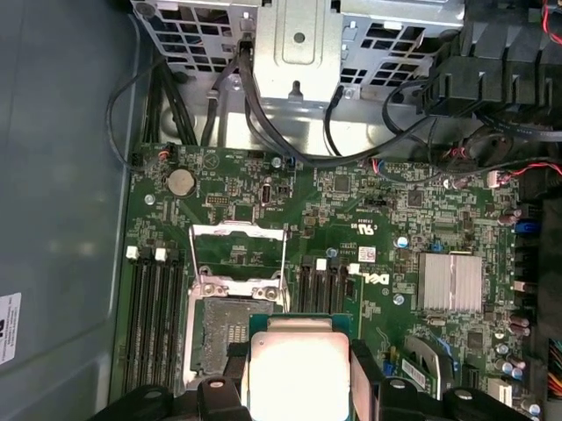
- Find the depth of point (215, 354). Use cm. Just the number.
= 25.5
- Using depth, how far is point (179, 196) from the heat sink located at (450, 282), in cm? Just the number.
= 21.2
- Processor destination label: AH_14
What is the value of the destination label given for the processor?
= AH_14
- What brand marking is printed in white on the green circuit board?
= The board bears the marking "DELL".
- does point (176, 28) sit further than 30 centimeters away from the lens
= no
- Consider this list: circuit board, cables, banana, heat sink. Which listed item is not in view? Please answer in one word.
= Banana
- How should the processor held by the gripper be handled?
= It should be held by its edges, without touching the contacts on its underside.
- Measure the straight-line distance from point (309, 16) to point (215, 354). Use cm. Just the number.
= 23.2
